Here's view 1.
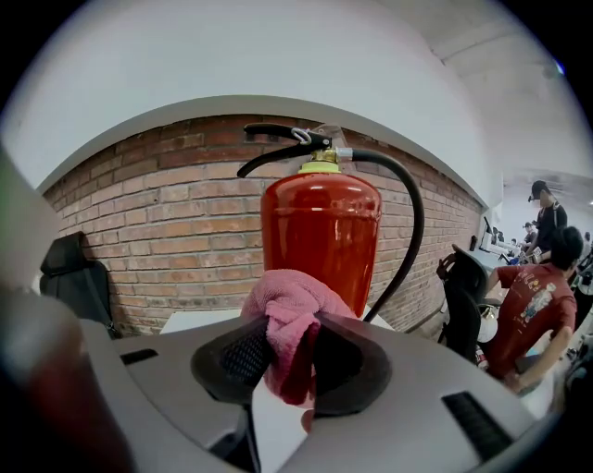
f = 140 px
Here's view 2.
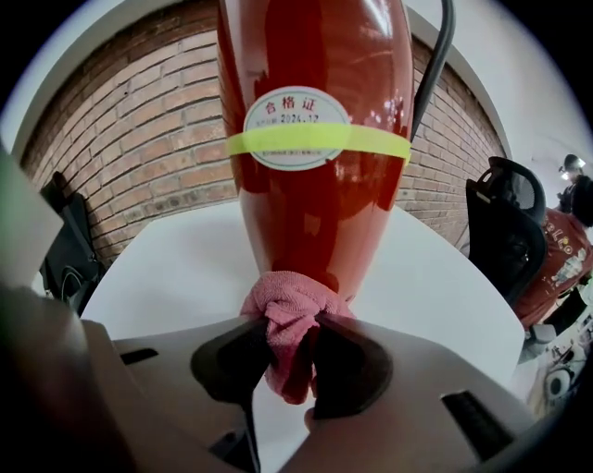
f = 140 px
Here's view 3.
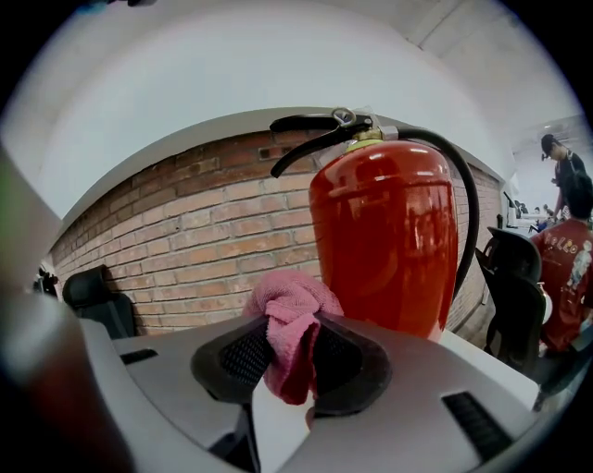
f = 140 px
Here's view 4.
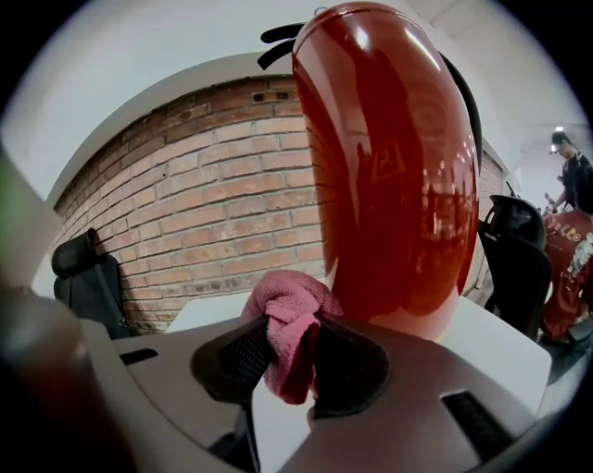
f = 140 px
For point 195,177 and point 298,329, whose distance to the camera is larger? Point 195,177
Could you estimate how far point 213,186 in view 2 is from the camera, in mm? Approximately 374 mm
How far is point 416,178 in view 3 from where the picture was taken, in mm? Approximately 66 mm
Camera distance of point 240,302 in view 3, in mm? Approximately 442 mm
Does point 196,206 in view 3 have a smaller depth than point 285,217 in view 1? No
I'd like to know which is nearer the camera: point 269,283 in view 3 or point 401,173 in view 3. Point 401,173 in view 3
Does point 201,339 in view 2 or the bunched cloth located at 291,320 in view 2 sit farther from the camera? The bunched cloth located at 291,320 in view 2
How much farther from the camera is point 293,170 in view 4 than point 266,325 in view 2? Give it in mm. 311 mm
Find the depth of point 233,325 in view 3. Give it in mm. Approximately 71 mm
